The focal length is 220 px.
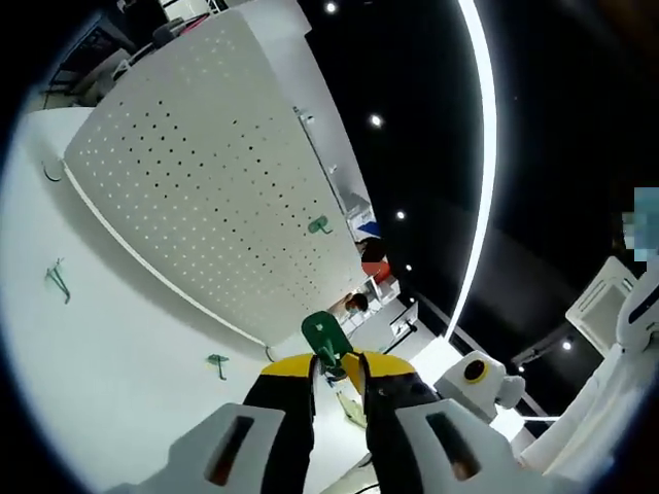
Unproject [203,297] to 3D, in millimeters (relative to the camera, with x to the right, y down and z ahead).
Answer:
(-273, 95, 388)

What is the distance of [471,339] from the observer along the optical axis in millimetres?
3828

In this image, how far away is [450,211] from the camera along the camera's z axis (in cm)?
260.0

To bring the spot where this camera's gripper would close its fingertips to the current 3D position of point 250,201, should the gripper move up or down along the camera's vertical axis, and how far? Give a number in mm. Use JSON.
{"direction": "up", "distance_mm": 137}

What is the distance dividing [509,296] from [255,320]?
340.2cm

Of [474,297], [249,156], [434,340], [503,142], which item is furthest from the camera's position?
[434,340]

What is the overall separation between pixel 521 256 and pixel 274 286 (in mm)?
2780

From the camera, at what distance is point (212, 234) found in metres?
0.34

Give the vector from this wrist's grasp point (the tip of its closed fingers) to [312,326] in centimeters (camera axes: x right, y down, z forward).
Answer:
(-1.3, 0.1, 1.9)

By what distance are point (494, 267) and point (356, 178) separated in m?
2.56

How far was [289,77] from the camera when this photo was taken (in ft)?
6.56

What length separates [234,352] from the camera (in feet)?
1.33

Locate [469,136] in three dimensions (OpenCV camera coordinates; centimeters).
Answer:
(134.8, -116.1, 164.8)

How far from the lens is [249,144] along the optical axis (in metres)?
0.29

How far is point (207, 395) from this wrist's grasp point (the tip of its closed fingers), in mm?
276

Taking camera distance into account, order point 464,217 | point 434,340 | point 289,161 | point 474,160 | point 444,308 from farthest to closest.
1. point 434,340
2. point 444,308
3. point 464,217
4. point 474,160
5. point 289,161

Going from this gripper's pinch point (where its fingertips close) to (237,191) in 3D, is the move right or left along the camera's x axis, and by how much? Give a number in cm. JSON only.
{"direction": "left", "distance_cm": 15.7}

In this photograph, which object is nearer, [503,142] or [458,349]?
[503,142]

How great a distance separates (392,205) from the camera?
3.55m

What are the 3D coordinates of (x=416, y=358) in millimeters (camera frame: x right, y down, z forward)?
(2138, 2778, 4911)

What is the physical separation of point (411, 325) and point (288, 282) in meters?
1.96

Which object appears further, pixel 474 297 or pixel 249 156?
pixel 474 297

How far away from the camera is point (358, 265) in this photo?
23.17 inches

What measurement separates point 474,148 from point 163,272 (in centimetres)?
248.3

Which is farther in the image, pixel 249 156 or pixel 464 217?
pixel 464 217

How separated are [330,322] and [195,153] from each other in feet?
1.00

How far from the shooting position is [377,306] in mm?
5026
